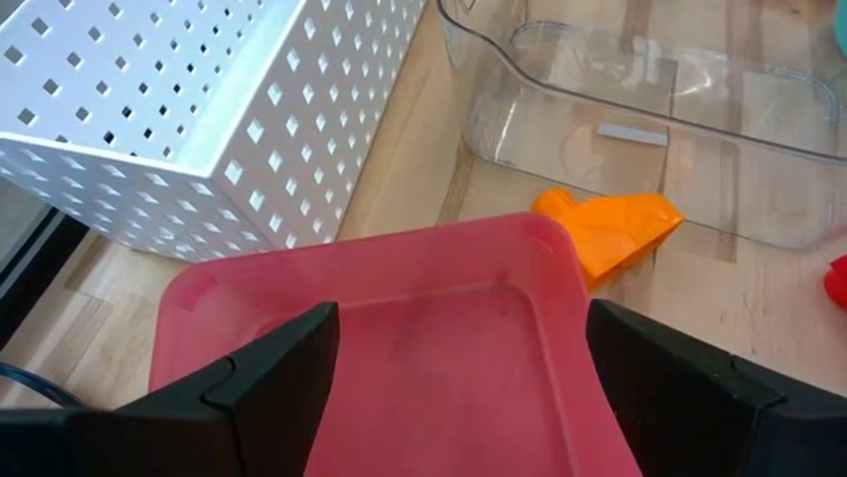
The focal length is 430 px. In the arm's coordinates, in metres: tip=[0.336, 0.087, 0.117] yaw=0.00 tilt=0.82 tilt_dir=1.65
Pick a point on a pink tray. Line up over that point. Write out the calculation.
Pink tray: pixel (396, 330)
Where the gripper would land: (468, 389)
Gap right in the picture ≈ -0.040 m
Gap up in the picture ≈ 0.032 m
Picture right, in the arm's axes = (cos(yaw), sin(yaw)) = (cos(0.00), sin(0.00)) = (1.000, 0.000)
Picture up, in the arm's axes = (-sin(yaw), cos(yaw)) = (0.000, 1.000)
Move = gap right · picture right + gap up · picture up = -0.040 · (1.000, 0.000) + 0.032 · (0.000, 1.000) = (-0.040, 0.032) m
Target = tip + move = (0.336, 0.087) + (-0.040, 0.032) = (0.296, 0.119) m
Distance to move = √((-0.040)² + 0.032²) = 0.051 m
Lined up already (within 0.02 m)? 0.051 ≥ 0.02, so no
